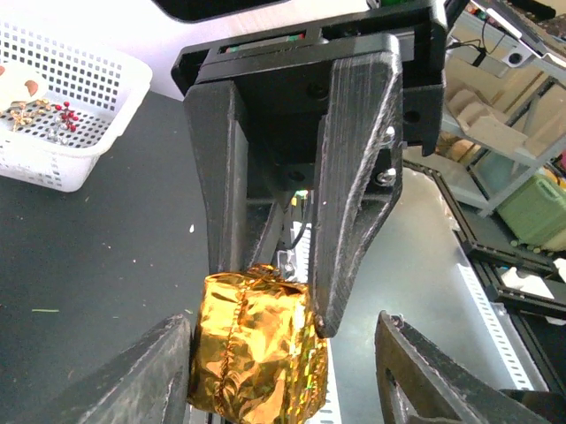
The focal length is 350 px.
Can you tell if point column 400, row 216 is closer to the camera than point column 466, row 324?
No.

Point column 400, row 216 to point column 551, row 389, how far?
39.2 centimeters.

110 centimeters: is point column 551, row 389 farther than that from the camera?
No.

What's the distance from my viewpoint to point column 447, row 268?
69.4 centimeters.

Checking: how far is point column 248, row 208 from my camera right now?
14.9 centimeters.

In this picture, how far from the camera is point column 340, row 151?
9.8 centimeters.

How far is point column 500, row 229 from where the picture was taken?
294.3 centimeters.

